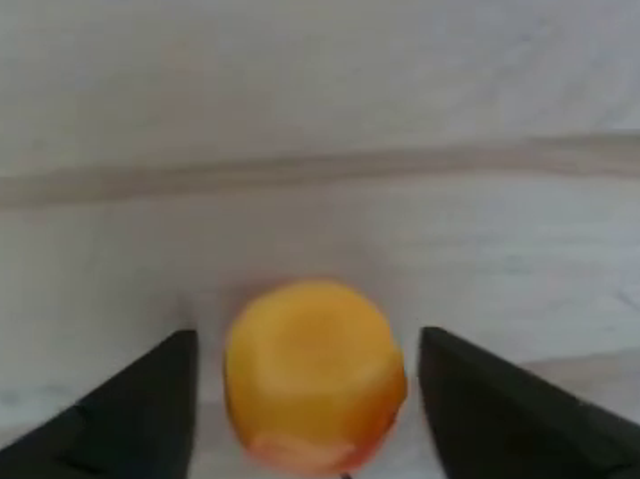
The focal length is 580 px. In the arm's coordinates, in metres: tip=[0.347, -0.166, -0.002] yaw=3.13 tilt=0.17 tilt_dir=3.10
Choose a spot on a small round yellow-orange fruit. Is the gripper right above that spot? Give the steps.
Small round yellow-orange fruit: pixel (313, 378)
Where the gripper would land: (304, 348)
Gap right in the image ≈ -0.004 m
Gap up in the image ≈ 0.008 m (measured parallel to the ground, though from here the point appears below the landing spot)
Image right, in the arm's axes = (cos(yaw), sin(yaw)) = (cos(3.13), sin(3.13)) = (-1.000, 0.012)
Image up, in the arm's axes = (-sin(yaw), cos(yaw)) = (-0.012, -1.000)
Move = gap right * image right + gap up * image up = -0.004 * (-1.000, 0.012) + 0.008 * (-0.012, -1.000) = (0.004, -0.008) m
New position = tip + move = (0.347, -0.166) + (0.004, -0.008) = (0.351, -0.174) m
Distance to move = sqrt(0.004^2 + (-0.008)^2) = 0.009 m
Lined up (within 0.02 m)? 0.009 < 0.02, so yes
